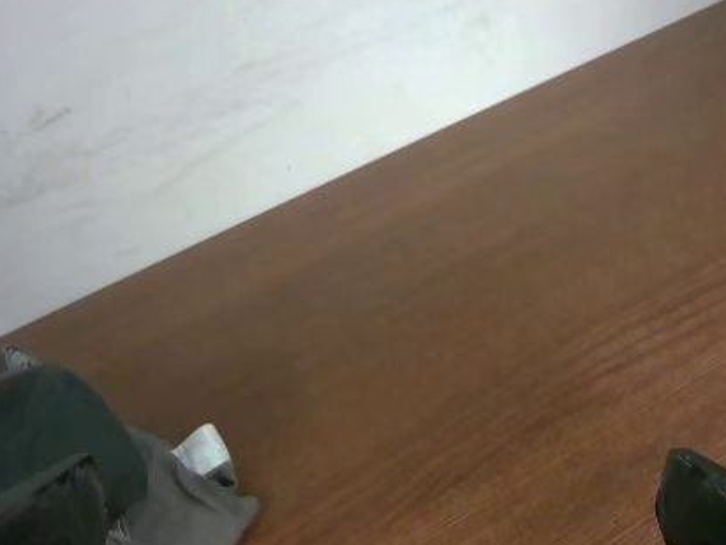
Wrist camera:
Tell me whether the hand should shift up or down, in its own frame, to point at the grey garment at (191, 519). Move the gripper down.
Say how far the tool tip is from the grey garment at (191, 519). Something like 0.225m.
